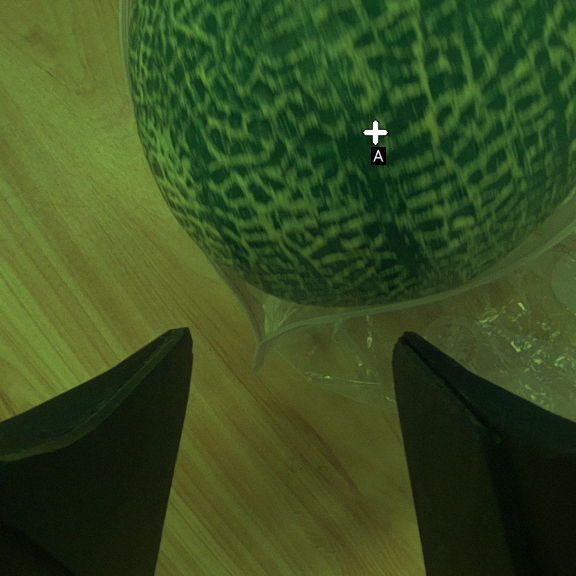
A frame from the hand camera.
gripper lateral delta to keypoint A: 0.015 m to the right
